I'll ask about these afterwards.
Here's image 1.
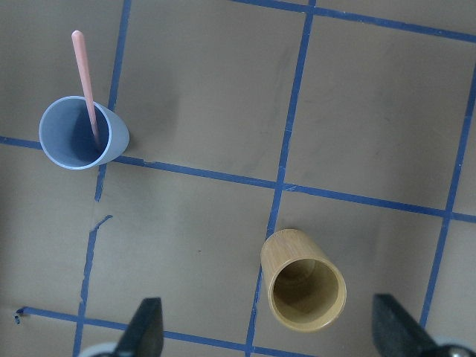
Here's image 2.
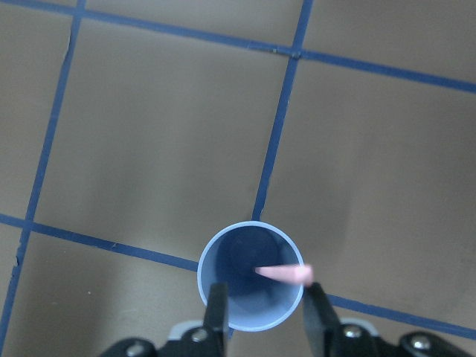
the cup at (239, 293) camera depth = 0.315 m
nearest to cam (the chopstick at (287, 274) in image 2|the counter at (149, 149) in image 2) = The chopstick
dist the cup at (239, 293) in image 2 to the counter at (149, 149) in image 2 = 0.173 m
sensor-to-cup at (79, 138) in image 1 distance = 0.447 m
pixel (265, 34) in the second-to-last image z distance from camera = 0.458 m
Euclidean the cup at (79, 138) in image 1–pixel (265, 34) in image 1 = 0.279 m
